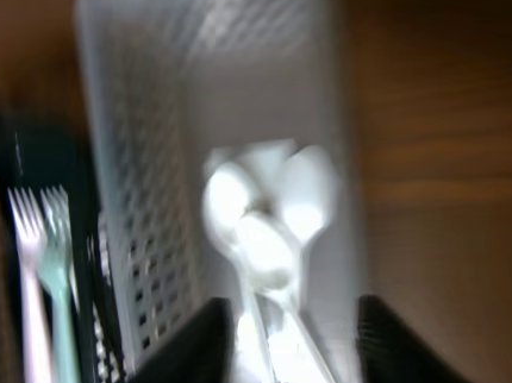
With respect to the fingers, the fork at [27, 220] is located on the left.
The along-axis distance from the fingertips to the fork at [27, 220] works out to 19.6 centimetres.
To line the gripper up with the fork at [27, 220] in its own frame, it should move 21.1 centimetres left and 8.4 centimetres down.
